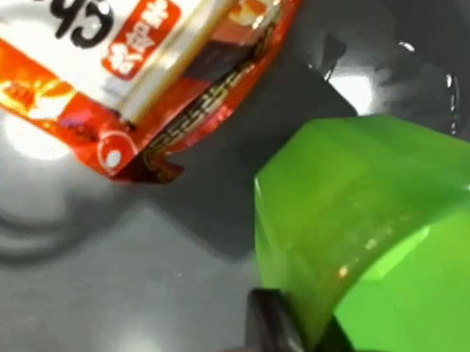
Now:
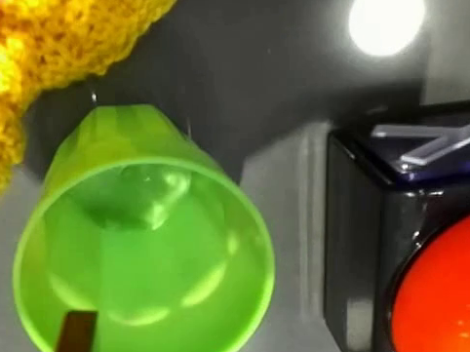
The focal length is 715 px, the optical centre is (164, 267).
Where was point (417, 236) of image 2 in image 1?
out of view
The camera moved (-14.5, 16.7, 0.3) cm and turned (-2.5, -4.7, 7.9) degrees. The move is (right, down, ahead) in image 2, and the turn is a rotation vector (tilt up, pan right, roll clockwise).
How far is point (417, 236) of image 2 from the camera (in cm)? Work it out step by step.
In image 1: out of view, so can't triangulate
Depth: about 27.3 cm
